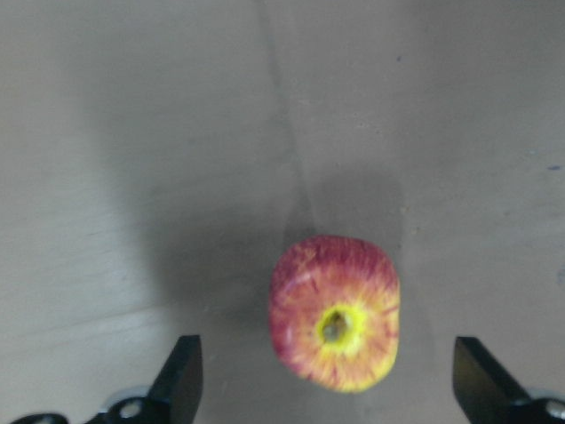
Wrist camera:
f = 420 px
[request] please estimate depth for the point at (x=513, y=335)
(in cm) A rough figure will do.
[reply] 24 cm.
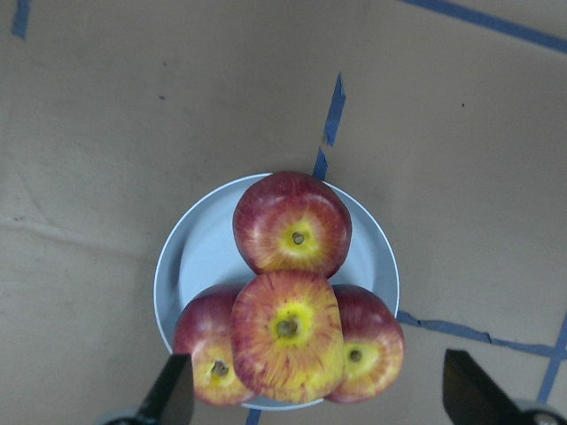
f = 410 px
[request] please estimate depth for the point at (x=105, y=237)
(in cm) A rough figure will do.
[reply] 31 cm.
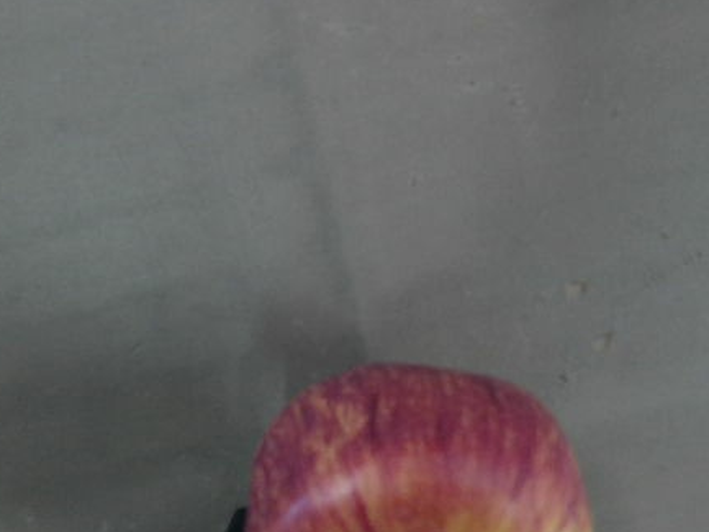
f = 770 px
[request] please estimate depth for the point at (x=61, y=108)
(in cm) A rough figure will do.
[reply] 16 cm.
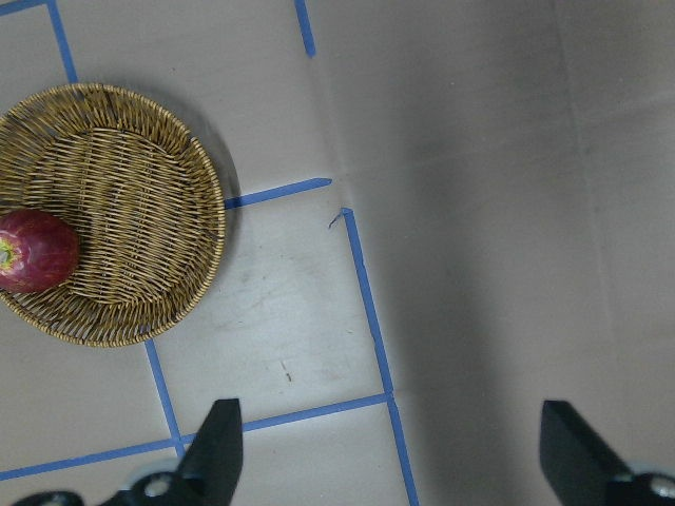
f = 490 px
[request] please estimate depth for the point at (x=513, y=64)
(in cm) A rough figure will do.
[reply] 47 cm.
